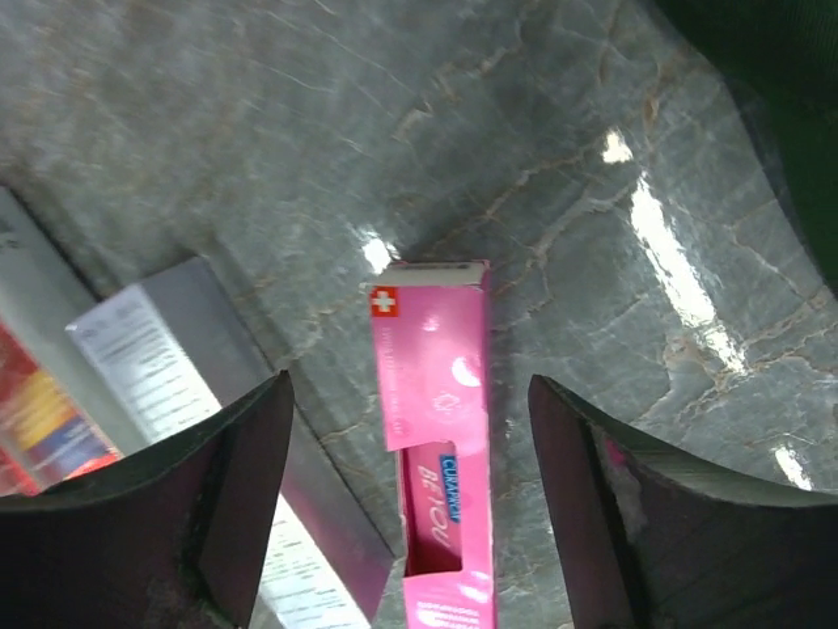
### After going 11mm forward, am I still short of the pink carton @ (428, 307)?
yes

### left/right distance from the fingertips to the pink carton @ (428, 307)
right by 6mm

